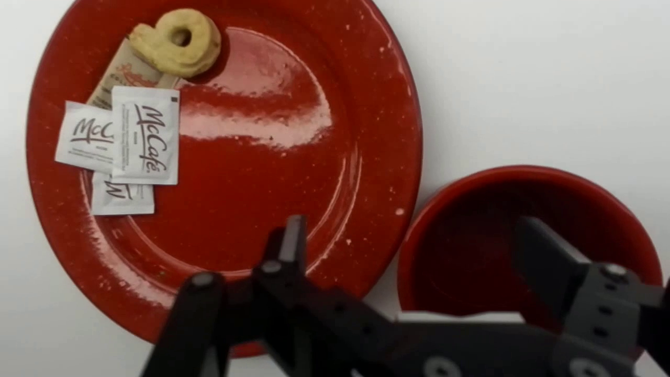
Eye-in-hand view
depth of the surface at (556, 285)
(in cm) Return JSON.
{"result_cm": 13.2}

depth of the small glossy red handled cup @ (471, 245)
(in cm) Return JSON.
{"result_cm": 22.3}

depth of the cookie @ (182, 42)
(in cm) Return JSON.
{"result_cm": 24.7}

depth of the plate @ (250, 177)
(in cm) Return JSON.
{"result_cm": 25.0}

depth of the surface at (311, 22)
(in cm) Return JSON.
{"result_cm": 22.6}

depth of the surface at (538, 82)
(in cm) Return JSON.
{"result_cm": 21.6}

